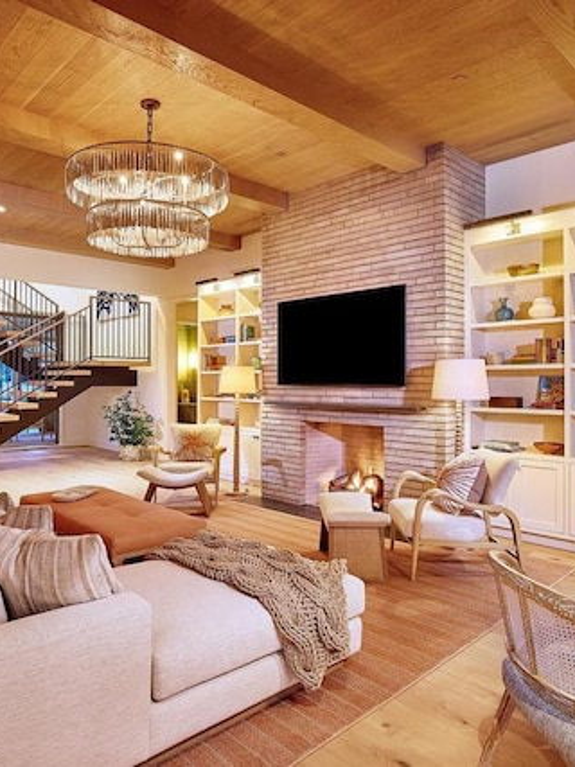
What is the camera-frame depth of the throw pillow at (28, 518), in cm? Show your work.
Opposite edges: (2, 516), (54, 523)
Actual size parallel to the image plane ≈ 25.1 cm
Apparent size = √((54 - 2)² + (523 - 516)²) = 52 px
Focal length ≈ 570 px
Depth = focal length × actual size / apparent size = 570 × 25.1 / 52 = 275.1 cm
